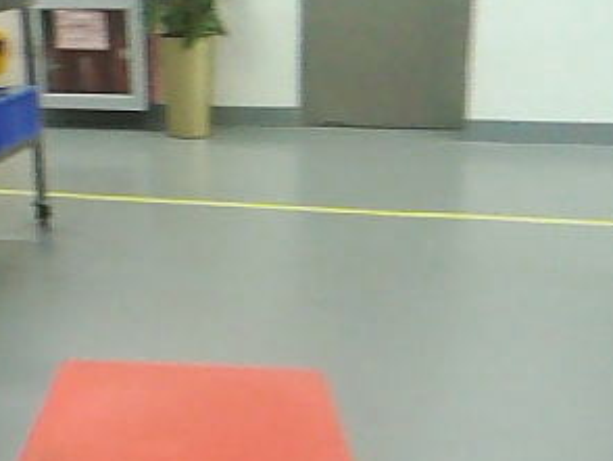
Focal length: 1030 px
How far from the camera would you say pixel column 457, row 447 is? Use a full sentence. The camera sees pixel column 457, row 447 at a depth of 7.1 feet.
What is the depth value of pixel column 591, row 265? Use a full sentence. Pixel column 591, row 265 appears at a camera distance of 10.6 feet.
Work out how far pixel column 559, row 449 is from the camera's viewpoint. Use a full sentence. The image puts pixel column 559, row 449 at a depth of 7.1 feet.
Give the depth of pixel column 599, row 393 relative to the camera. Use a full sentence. The camera sees pixel column 599, row 393 at a depth of 7.9 feet.
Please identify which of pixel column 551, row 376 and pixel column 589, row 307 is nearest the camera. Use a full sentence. Of pixel column 551, row 376 and pixel column 589, row 307, nearest the camera position is pixel column 551, row 376.
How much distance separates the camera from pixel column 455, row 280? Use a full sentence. Pixel column 455, row 280 has a depth from the camera of 10.2 feet.
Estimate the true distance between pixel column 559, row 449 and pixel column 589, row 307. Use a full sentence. Pixel column 559, row 449 and pixel column 589, row 307 are 2.7 feet apart.
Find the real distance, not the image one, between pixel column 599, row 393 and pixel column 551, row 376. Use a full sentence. Between pixel column 599, row 393 and pixel column 551, row 376, the distance is 0.4 feet.
